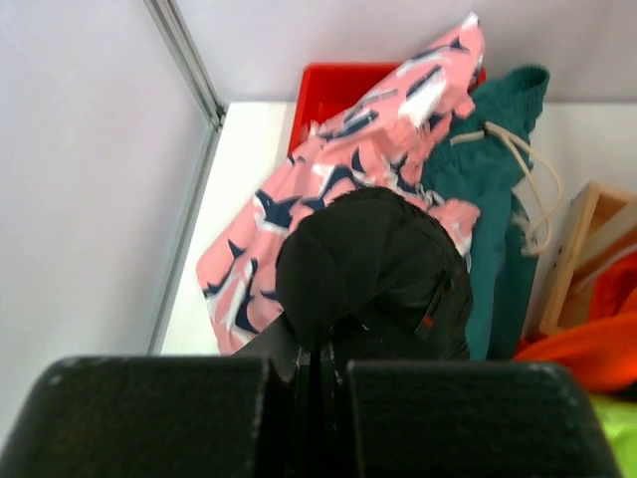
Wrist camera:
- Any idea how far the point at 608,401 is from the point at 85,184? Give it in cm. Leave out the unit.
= 55.7
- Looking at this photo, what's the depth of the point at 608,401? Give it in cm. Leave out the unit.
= 26.0
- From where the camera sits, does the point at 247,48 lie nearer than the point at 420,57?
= no
